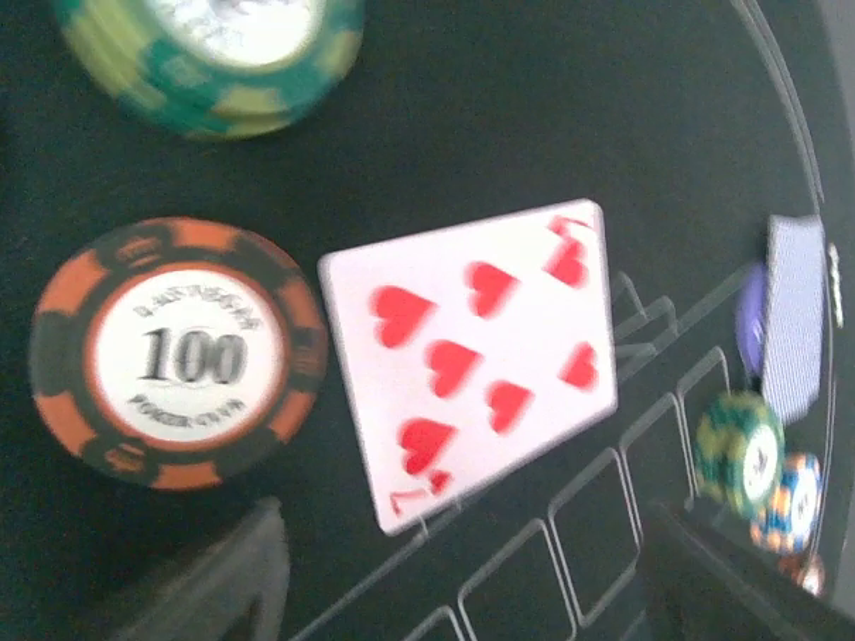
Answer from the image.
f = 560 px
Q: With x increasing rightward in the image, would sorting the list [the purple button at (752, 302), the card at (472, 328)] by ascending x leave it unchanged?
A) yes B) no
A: B
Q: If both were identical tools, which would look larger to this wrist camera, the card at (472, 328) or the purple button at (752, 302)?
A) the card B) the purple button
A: A
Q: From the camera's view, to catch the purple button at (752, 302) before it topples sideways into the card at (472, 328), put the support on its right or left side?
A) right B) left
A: B
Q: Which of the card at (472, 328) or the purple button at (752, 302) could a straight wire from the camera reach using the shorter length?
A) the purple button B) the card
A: B
